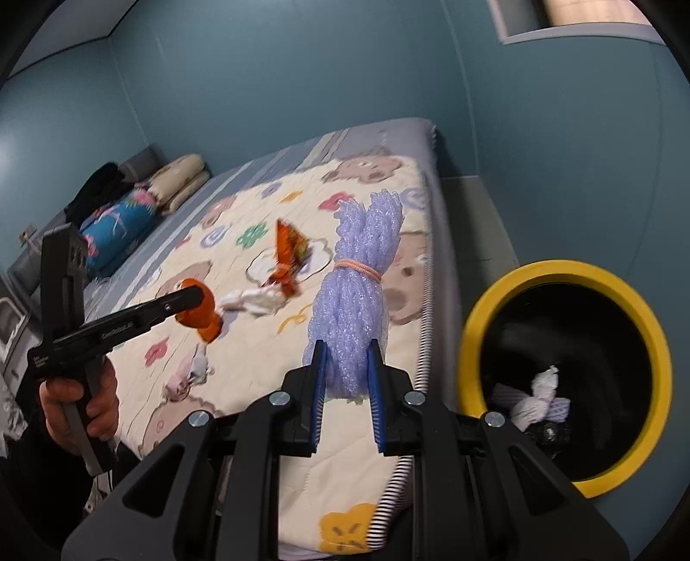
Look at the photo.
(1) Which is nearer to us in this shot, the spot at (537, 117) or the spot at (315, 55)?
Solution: the spot at (537, 117)
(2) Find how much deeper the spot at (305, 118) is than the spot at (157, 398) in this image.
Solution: 1.22m
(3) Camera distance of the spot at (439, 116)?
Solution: 1.36m
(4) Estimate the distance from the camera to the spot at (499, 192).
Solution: 1.10m
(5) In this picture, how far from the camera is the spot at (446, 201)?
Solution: 1.44m
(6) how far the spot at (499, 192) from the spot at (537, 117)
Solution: 0.67m
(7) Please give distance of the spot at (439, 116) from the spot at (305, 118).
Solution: 0.88m
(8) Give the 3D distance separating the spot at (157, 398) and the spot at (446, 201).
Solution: 1.58m
